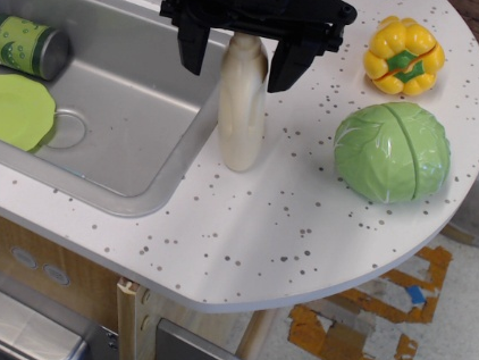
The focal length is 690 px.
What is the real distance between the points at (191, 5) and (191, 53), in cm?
3.3
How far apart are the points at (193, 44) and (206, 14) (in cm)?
2.0
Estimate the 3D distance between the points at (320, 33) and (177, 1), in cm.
7.9
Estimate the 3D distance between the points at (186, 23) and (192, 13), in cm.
0.6
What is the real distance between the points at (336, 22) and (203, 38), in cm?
7.0
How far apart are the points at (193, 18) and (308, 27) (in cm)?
6.1
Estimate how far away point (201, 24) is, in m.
0.371
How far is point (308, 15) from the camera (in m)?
0.356
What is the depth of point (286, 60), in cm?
37.8
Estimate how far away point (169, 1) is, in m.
0.377
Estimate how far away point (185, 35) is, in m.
0.379
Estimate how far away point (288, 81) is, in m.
0.394
